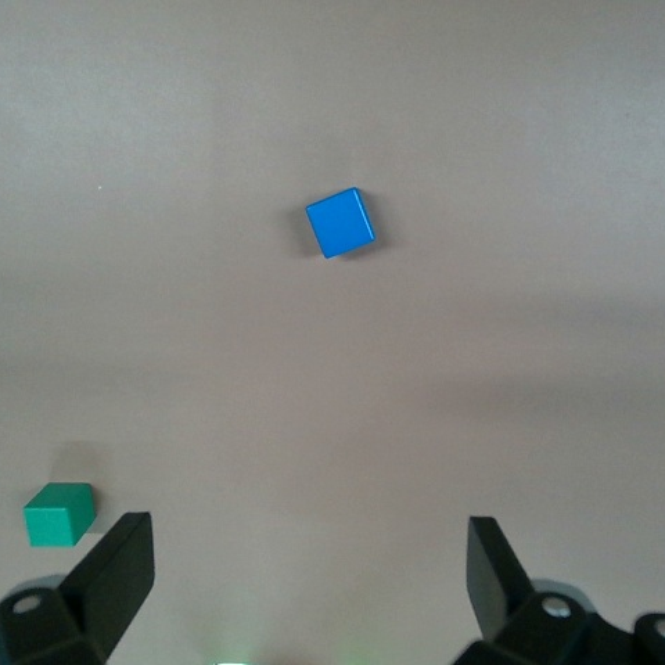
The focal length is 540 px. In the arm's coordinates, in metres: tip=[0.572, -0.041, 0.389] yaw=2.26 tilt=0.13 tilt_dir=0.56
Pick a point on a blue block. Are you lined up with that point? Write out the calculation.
Blue block: at (341, 222)
Where the gripper would land: (342, 299)
Offset right in the picture ≈ 0.001 m
Offset up in the picture ≈ 0.078 m
Picture right, in the arm's axes = (cos(yaw), sin(yaw)) = (cos(2.26), sin(2.26)) = (-0.636, 0.772)
Picture up, in the arm's axes = (-sin(yaw), cos(yaw)) = (-0.772, -0.636)
Move = offset right * picture right + offset up * picture up = 0.001 * (-0.636, 0.772) + 0.078 * (-0.772, -0.636) = (-0.061, -0.049) m
Goal = tip + move = (0.572, -0.041) + (-0.061, -0.049) = (0.511, -0.090) m
Distance to move = sqrt((-0.061)^2 + (-0.049)^2) = 0.078 m
Lined up (within 0.02 m)? 0.078 >= 0.02, so no
